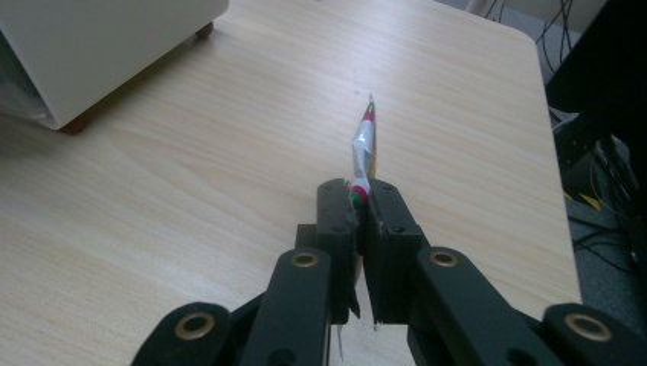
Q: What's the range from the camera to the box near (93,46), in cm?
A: 15.5 cm
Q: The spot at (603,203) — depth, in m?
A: 1.083 m
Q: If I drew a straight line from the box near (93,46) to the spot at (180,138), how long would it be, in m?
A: 0.058 m
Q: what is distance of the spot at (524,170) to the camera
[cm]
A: 22.6 cm
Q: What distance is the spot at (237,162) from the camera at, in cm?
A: 18.6 cm
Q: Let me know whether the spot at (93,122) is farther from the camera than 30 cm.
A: no
